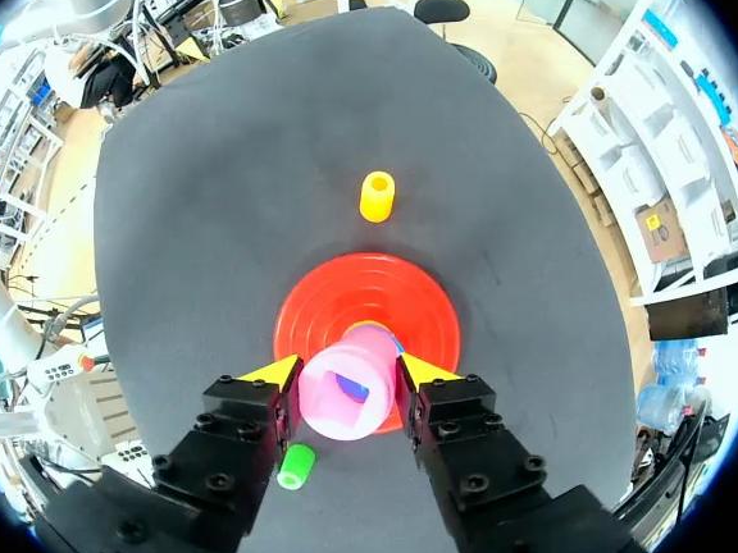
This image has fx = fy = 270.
The 3D distance between pixel (274, 300) and pixel (336, 159) comes to 16.5 cm.
The camera's distance to pixel (408, 41) comes out to 32.1 cm.
Checking pixel (227, 122) against pixel (263, 412), the farther from the camera turns out to be pixel (227, 122).
